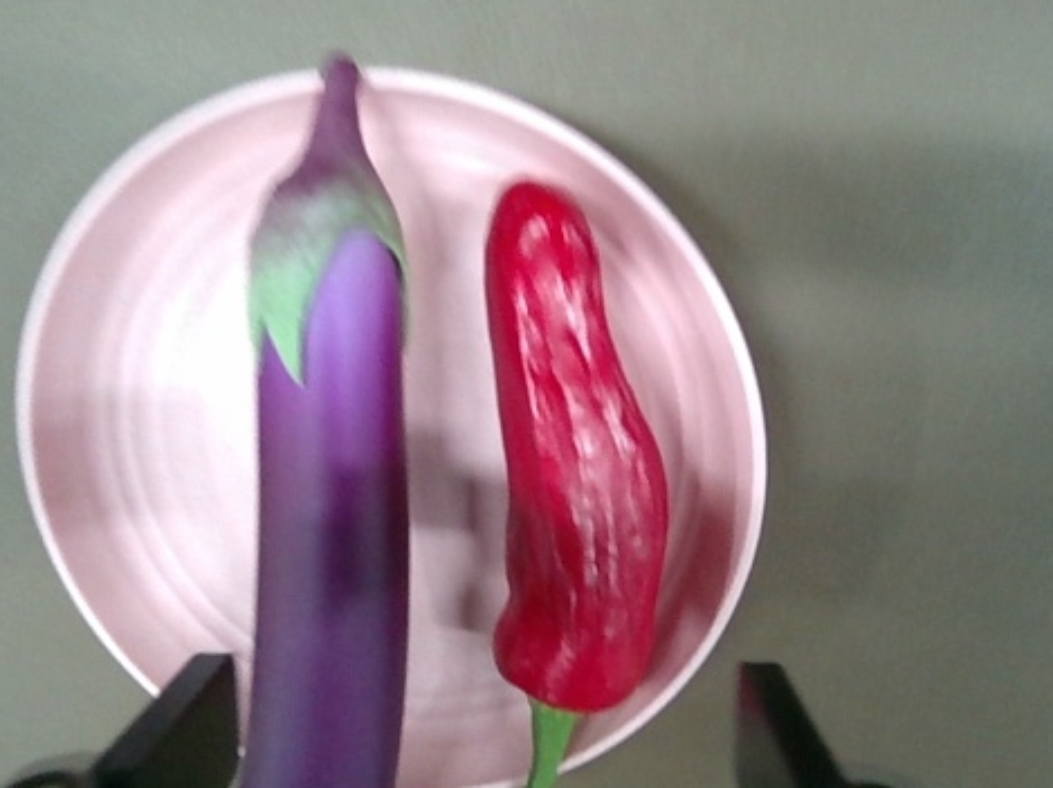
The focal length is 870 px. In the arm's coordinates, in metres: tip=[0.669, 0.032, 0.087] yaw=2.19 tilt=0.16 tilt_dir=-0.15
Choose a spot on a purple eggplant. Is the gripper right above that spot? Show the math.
Purple eggplant: pixel (328, 649)
Going straight down, the gripper lands at: (526, 590)
Error right in the picture: about -0.045 m
Error up in the picture: about -0.007 m
Picture right, in the arm's axes = (cos(yaw), sin(yaw)) = (cos(2.19), sin(2.19)) = (-0.580, 0.814)
Picture up, in the arm's axes = (-sin(yaw), cos(yaw)) = (-0.814, -0.580)
Move = error right * picture right + error up * picture up = -0.045 * (-0.580, 0.814) + (-0.007) * (-0.814, -0.580) = (0.032, -0.033) m
Target = tip + move = (0.669, 0.032) + (0.032, -0.033) = (0.701, -0.001) m
Length of the move = sqrt(0.032^2 + (-0.033)^2) = 0.046 m
Lined up (within 0.02 m)? 0.046 >= 0.02, so no
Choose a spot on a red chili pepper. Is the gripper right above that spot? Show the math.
Red chili pepper: pixel (573, 643)
Going straight down, the gripper lands at: (526, 590)
Error right in the picture: about 0.012 m
Error up in the picture: about -0.013 m
Picture right, in the arm's axes = (cos(yaw), sin(yaw)) = (cos(2.19), sin(2.19)) = (-0.580, 0.814)
Picture up, in the arm's axes = (-sin(yaw), cos(yaw)) = (-0.814, -0.580)
Move = error right * picture right + error up * picture up = 0.012 * (-0.580, 0.814) + (-0.013) * (-0.814, -0.580) = (0.004, 0.017) m
Target = tip + move = (0.669, 0.032) + (0.004, 0.017) = (0.673, 0.049) m
Length of the move = sqrt(0.004^2 + 0.017^2) = 0.017 m
Lined up (within 0.02 m)? 0.017 < 0.02, so yes
